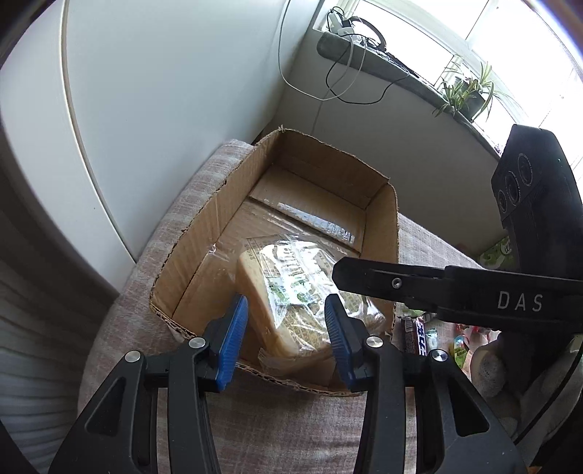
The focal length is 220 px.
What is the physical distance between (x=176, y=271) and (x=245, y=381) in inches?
4.22

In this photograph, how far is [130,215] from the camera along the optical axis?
6.53 inches

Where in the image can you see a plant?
(469, 94)

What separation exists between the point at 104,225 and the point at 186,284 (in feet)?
0.290

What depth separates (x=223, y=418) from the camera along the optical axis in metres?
0.138

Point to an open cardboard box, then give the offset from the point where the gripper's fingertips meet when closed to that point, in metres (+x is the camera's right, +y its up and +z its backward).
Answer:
[204, 226], offset (-0.068, 0.048, -0.047)

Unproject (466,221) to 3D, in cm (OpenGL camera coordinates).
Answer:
(75.2, 8.9, -71.9)

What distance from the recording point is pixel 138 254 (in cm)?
20.2

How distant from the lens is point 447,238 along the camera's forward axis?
817 millimetres

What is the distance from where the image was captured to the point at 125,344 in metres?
0.143

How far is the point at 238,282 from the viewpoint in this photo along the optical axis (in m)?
0.168

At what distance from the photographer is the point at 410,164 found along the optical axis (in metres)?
0.626

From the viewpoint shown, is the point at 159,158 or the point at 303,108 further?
the point at 303,108

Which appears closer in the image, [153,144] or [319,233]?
[153,144]

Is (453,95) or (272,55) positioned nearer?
(272,55)

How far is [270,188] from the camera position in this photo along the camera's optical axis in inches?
10.87

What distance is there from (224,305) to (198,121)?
7.90 inches

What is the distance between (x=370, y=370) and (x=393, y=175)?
748mm

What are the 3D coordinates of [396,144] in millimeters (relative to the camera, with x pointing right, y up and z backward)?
(341, 305, -592)
